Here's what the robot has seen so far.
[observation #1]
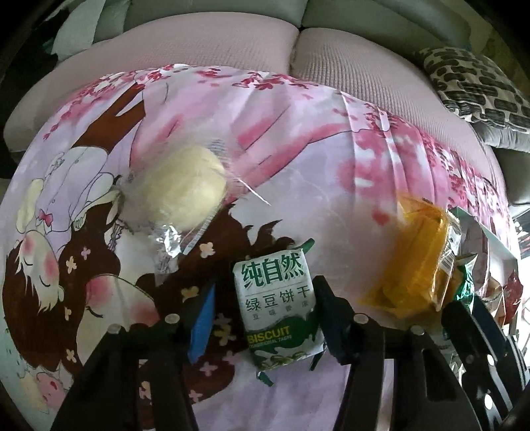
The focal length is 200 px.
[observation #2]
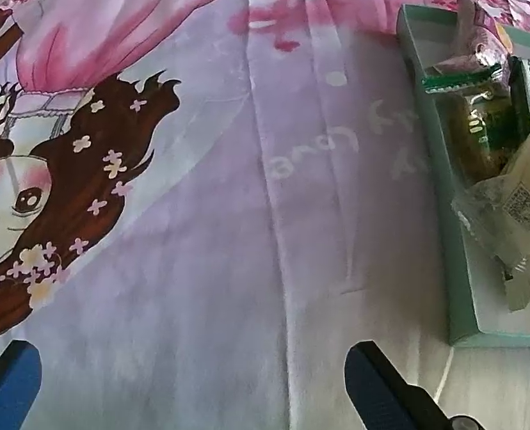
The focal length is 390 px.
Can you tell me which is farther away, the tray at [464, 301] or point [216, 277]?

Point [216, 277]

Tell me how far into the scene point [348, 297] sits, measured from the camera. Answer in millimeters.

About 178 mm

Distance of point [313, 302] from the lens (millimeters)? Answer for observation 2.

About 176 mm

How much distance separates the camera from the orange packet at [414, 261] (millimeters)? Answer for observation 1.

About 99 mm

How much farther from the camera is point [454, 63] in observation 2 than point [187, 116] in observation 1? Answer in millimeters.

50 mm

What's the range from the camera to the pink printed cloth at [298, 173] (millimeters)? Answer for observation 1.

About 152 mm

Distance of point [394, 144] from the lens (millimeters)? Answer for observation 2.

About 219 mm

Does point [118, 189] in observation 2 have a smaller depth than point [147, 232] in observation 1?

No

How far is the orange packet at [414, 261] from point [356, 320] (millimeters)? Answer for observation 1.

About 62 mm

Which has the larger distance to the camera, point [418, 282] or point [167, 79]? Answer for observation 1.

Point [167, 79]

